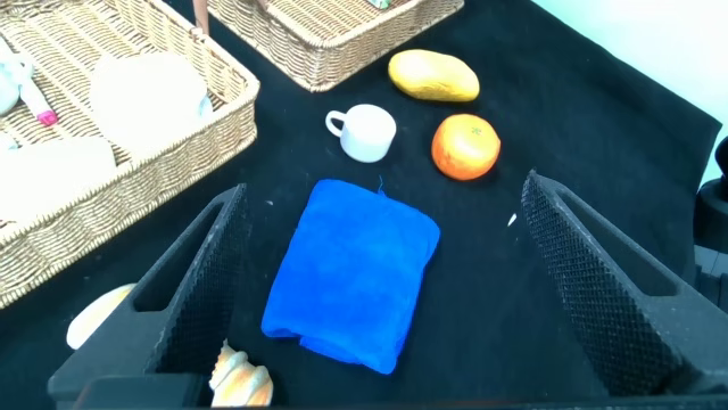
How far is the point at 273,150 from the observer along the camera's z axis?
15.33 inches

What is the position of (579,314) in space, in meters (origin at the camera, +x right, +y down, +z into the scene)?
(0.058, 0.029, 0.096)

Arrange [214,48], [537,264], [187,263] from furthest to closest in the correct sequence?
1. [537,264]
2. [214,48]
3. [187,263]

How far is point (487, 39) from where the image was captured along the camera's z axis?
1.992ft

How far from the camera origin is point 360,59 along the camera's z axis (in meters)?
0.478

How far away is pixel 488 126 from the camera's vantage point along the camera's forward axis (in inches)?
16.08

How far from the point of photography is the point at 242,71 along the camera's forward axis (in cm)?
34.7

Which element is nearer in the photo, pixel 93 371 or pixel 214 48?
pixel 93 371

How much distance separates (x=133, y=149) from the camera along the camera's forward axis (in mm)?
337

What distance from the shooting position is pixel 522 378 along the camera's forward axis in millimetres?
316

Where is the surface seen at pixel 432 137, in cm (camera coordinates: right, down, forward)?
(9.4, -8.2, 45.4)

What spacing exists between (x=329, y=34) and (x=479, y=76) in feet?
0.751

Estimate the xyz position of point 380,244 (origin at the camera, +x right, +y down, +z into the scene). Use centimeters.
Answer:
(2.1, 3.5, 31.8)

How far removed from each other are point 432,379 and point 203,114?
321 mm

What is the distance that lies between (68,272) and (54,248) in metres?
0.029

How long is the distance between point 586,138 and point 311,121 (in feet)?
1.293

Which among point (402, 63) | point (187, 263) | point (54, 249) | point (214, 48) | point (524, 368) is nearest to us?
point (187, 263)

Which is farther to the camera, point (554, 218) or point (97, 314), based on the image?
point (97, 314)

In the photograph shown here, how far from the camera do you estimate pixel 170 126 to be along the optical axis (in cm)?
33.3

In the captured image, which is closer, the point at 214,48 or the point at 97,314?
the point at 97,314

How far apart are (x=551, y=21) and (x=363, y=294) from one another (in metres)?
0.682

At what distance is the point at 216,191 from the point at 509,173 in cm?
33.7

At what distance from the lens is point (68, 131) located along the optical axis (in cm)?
34.4
